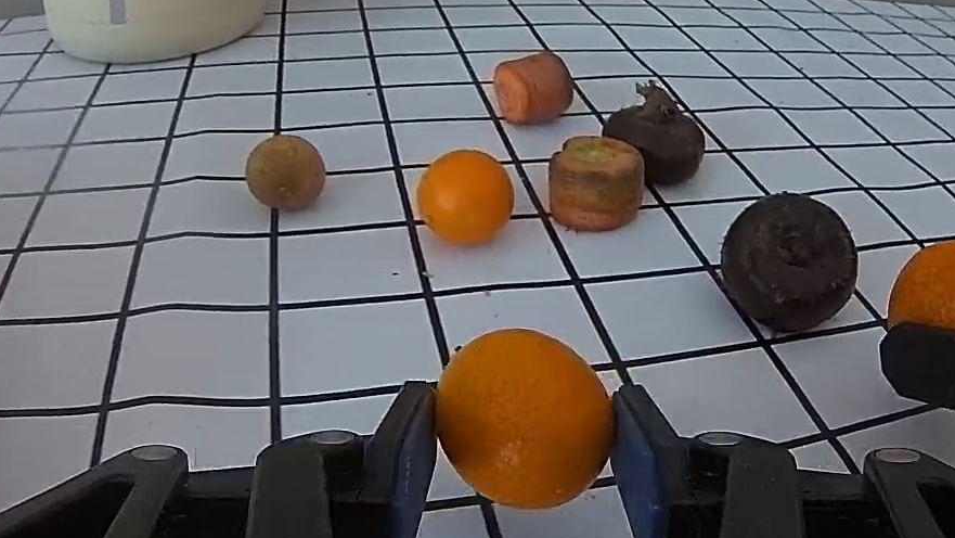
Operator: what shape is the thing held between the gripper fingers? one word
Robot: round
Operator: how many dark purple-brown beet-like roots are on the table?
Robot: two
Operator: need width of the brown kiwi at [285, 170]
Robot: 28 mm
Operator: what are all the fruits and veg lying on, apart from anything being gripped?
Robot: a white surface with black grid lines
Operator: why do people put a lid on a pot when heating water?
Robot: It keeps the heat and steam in, so the water boils faster.
